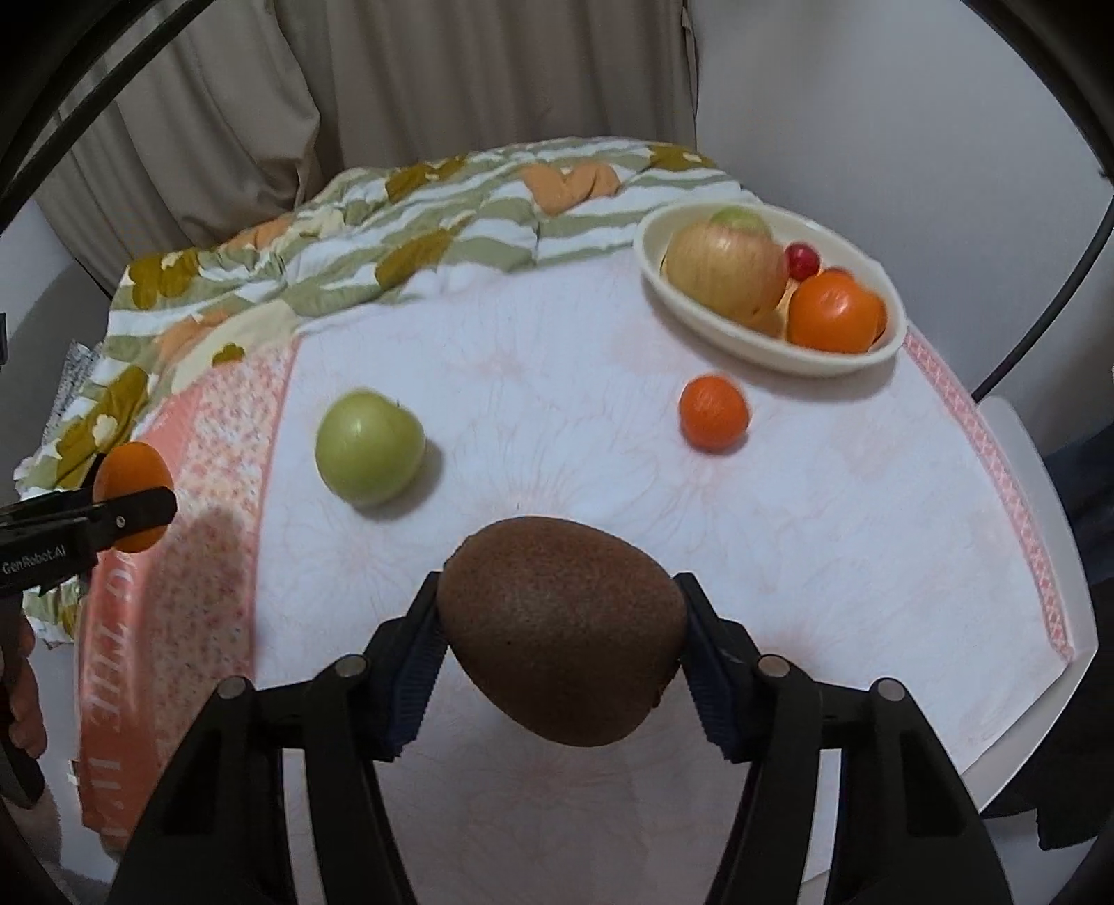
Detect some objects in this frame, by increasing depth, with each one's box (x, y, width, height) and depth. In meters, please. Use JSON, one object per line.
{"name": "green apple", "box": [315, 389, 110, 118], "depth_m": 0.172}
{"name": "green apple", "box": [710, 206, 63, 33], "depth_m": 0.236}
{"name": "small red fruit", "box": [785, 242, 37, 40], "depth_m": 0.249}
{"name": "white oval bowl", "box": [634, 201, 274, 176], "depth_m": 0.266}
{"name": "floral blanket", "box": [16, 139, 723, 502], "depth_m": 0.693}

